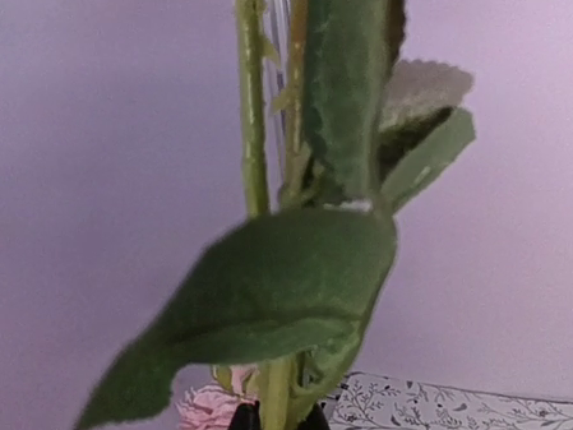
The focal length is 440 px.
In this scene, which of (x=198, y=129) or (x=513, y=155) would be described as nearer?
(x=198, y=129)

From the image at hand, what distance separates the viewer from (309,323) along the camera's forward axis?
65mm

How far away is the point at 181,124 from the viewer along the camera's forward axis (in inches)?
15.88

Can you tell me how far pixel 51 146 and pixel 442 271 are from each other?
537 millimetres

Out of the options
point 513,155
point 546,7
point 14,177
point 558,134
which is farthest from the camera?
point 513,155

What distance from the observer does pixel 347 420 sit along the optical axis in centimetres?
68.6

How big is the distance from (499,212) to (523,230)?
4.5 cm

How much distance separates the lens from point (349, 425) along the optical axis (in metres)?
0.676

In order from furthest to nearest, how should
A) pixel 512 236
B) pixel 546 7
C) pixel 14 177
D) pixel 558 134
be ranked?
pixel 512 236 > pixel 558 134 > pixel 546 7 > pixel 14 177

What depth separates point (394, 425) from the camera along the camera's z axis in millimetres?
660

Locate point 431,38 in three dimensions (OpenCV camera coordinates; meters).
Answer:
(0.176, -0.210, 0.475)

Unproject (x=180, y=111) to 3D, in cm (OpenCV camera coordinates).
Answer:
(-10.1, -9.9, 40.0)

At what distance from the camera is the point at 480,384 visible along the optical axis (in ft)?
2.243

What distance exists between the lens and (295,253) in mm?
64

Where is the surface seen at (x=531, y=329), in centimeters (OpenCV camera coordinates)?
(38.6, 18.3, 59.7)

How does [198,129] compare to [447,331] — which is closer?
[198,129]

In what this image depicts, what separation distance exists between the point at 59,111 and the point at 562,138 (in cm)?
54.6

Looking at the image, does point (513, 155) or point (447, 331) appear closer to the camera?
point (513, 155)

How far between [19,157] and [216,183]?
211mm

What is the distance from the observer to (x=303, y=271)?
0.064m

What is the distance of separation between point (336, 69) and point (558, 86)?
512 millimetres

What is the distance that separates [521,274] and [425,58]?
1.100 feet

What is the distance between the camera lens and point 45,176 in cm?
29.9
